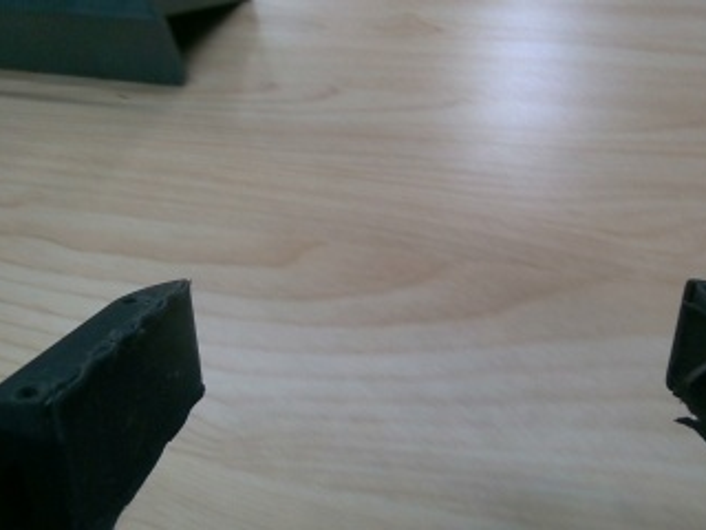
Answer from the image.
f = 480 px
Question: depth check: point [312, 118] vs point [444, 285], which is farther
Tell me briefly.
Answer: Point [312, 118], I'd say.

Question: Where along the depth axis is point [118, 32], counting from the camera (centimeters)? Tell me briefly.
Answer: Depth: 24.0 cm.

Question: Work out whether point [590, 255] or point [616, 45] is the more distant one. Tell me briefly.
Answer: The farther one is point [616, 45].

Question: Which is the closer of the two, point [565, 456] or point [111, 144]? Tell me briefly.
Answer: It looks like point [565, 456] is nearer.

